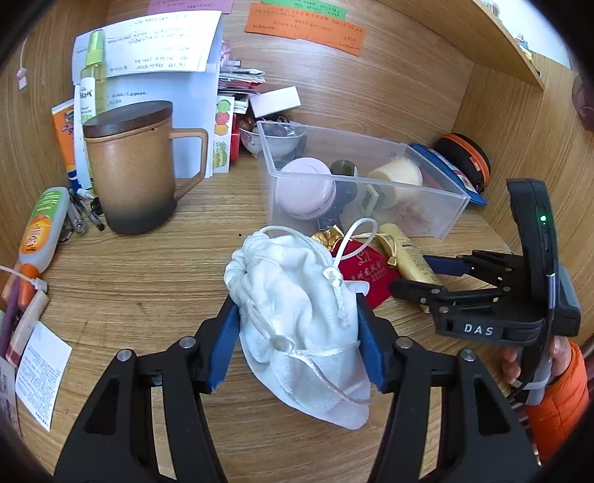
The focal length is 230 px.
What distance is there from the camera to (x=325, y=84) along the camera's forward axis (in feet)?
1.125

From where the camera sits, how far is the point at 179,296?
0.154m

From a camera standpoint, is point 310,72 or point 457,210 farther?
point 310,72

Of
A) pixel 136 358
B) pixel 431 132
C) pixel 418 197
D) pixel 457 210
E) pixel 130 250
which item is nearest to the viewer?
pixel 136 358

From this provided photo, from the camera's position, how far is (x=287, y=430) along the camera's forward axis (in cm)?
10.1

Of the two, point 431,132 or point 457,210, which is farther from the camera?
point 431,132

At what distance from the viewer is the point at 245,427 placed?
0.321 ft

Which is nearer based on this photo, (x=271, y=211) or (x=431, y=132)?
(x=271, y=211)

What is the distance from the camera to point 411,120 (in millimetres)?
420

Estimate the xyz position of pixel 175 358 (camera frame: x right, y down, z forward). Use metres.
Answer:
(-0.042, 0.041, 0.064)

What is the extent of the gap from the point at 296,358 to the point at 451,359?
6.3cm

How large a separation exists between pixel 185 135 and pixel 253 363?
0.605 feet

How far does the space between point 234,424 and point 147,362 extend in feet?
0.240

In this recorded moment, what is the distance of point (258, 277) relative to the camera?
0.351 feet

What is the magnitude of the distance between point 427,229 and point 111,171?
0.346m

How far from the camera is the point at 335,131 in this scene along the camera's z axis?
301 mm

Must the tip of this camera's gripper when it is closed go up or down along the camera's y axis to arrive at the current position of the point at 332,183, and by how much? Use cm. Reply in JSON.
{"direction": "up", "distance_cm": 8.2}

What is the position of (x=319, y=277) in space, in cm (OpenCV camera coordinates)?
(1.1, 1.9, 11.4)

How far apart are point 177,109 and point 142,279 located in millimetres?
200

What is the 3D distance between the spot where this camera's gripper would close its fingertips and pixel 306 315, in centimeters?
3.0

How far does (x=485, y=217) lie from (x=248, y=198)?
0.503 m

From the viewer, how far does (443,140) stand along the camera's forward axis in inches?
16.42

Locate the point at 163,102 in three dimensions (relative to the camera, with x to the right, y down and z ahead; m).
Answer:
(-0.124, -0.128, 0.156)

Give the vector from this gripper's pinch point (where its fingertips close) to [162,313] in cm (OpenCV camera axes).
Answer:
(-9.8, 1.8, 0.9)

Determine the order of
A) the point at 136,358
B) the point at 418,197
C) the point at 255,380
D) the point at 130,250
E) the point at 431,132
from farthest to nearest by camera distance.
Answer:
1. the point at 431,132
2. the point at 418,197
3. the point at 130,250
4. the point at 255,380
5. the point at 136,358

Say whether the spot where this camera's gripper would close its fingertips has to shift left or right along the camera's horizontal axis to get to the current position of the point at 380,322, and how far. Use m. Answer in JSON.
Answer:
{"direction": "right", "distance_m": 0.036}

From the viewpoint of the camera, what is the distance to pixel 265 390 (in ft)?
0.389
